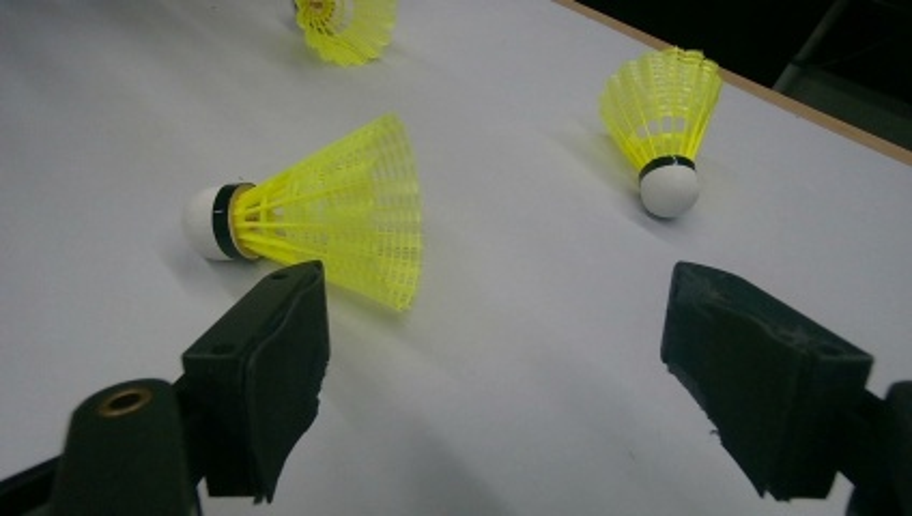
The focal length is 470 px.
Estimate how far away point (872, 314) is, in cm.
21.1
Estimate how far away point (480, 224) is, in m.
0.208
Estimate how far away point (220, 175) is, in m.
0.202
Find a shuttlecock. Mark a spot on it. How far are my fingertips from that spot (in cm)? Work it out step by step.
Where the fingertips would meet: at (492, 285), depth ≈ 11.2 cm
Shuttlecock: at (659, 95), depth ≈ 23.5 cm
Ahead = object depth − fingertip depth = 23.5 − 11.2 = 12.3 cm
Right of the fingertips ≈ 9.4 cm
Down from the fingertips ≈ -8.8 cm
Straight-line distance = √(ahead² + right² + down²) = √(12.3² + 9.4² + (-8.8)²) = 17.8 cm
